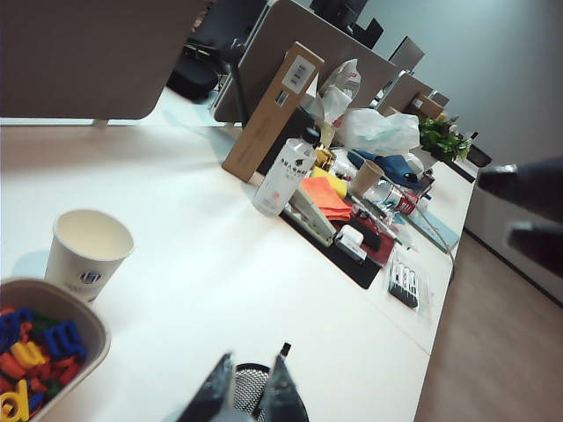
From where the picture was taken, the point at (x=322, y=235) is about 0.841 m away.
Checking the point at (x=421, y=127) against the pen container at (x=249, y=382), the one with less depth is the pen container at (x=249, y=382).
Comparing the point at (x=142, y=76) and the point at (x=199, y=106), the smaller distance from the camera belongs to the point at (x=142, y=76).
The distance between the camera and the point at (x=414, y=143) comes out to 1.543 m.
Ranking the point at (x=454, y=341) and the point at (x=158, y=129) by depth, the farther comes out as the point at (x=454, y=341).
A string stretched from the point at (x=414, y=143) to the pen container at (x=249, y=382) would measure 1.357 m.
